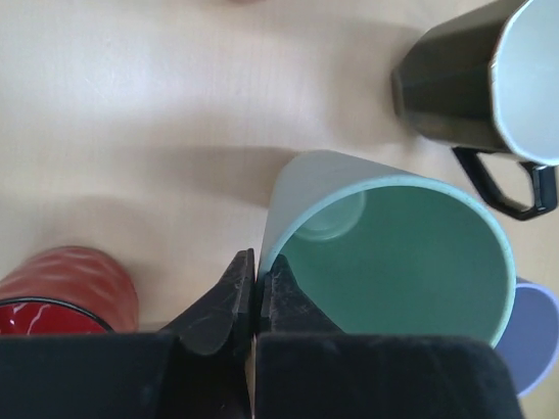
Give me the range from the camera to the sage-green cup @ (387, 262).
It's about 19.4 centimeters away.
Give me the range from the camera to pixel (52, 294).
It's about 18.0 centimeters away.
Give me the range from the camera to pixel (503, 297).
It's about 13.2 centimeters away.
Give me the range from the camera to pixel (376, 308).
It's about 18.0 centimeters away.
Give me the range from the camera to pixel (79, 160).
It's about 24.2 centimeters away.
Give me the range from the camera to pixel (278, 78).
It's about 26.1 centimeters away.
